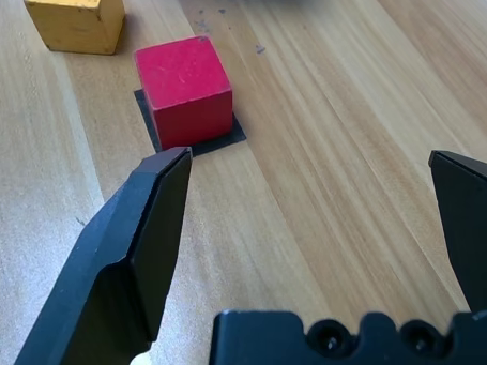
20 mm of clearance, enough for the red block?
A) No
B) Yes
A) No

